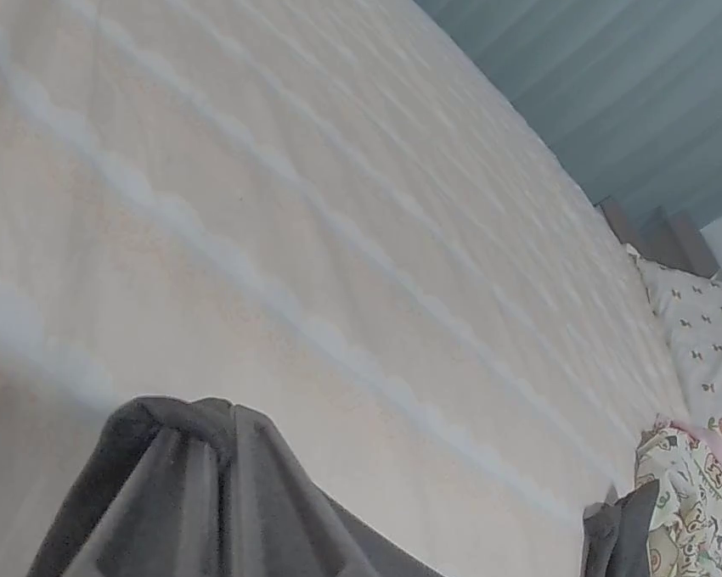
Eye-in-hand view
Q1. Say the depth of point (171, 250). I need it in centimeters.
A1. 16.0 cm.

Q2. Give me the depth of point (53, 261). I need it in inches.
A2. 4.8 in.

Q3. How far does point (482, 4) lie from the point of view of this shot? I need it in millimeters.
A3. 1152 mm.

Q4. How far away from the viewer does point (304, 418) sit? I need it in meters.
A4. 0.182 m.

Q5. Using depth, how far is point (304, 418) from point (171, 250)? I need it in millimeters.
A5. 86 mm.

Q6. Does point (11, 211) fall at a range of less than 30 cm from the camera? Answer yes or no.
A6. Yes.

